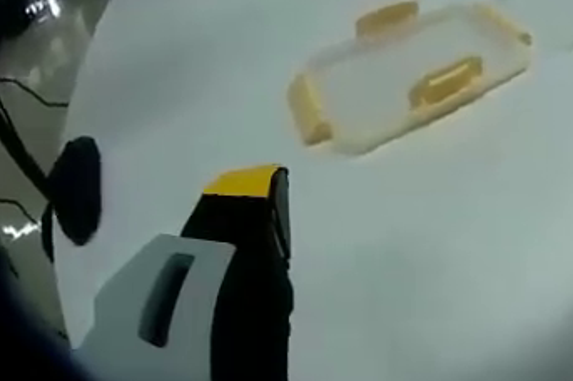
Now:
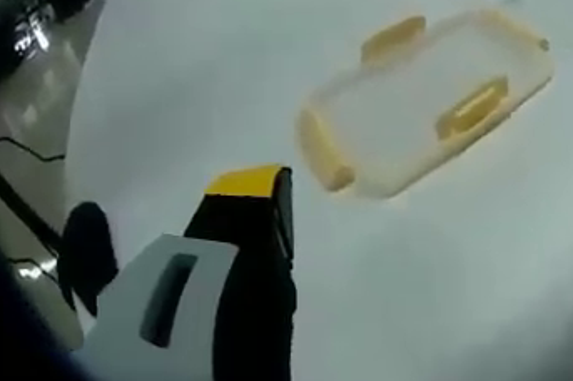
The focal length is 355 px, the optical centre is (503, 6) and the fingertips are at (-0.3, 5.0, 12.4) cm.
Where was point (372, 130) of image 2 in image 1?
[355, 96]
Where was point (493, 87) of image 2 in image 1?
[467, 64]
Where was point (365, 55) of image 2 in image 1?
[359, 31]
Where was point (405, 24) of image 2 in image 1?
[398, 7]
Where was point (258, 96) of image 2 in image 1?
[258, 61]
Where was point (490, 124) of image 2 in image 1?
[463, 100]
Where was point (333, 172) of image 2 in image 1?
[313, 128]
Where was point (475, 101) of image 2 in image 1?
[449, 74]
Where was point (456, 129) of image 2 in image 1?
[427, 99]
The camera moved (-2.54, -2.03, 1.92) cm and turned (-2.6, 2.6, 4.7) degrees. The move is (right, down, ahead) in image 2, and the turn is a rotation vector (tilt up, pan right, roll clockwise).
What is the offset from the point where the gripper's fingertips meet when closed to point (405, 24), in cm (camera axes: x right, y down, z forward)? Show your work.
Same point in image 1: (398, 7)
Lens distortion: small
With the camera's turn undone = (398, 7) rotated by (2.6, -2.6, -4.7) degrees = (380, 0)
Disparity in x = 380 - 405 = -25 px
Pixels from centre = 380 - 503 = -123 px
Depth = (focal length * move right - pixels from centre * move ahead) / disparity = (355 * (-2.54) - (-123) * 1.92) / (-25) = (-901.7 - (-236.16)) / (-25) = -665.54 / (-25) = 26.6 cm
Right of the camera ≈ -7.6 cm
Down from the camera ≈ 1.4 cm
From the fingertips = (right, down, depth) - fingertips = (-7.6, 1.4, 26.6) - (-0.3, 5.0, 12.4) = (-7.3, -3.6, 14.2) cm
Would closing now pinch that exact spot? no
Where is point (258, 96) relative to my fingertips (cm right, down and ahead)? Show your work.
Same point in image 1: (258, 61)
Lens distortion: too large to triangulate
Depth by eye ≈ 24.5 cm
Right of the camera ≈ -21.1 cm
Down from the camera ≈ 7.7 cm
From the fingertips = (right, down, depth) - fingertips = (-21.1, 7.7, 24.5) - (-0.3, 5.0, 12.4) = (-20.8, 2.7, 12.1) cm
Would closing now pinch that exact spot? no
